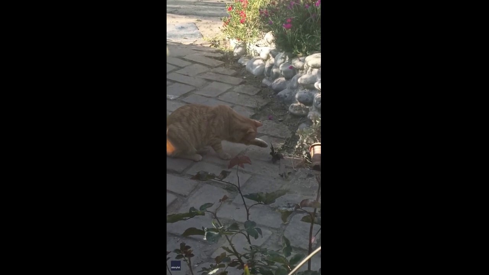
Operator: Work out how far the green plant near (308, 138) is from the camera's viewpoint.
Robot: 2.29 meters.
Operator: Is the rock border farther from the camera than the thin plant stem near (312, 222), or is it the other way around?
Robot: The rock border.
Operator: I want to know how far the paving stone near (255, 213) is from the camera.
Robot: 2.15 meters.
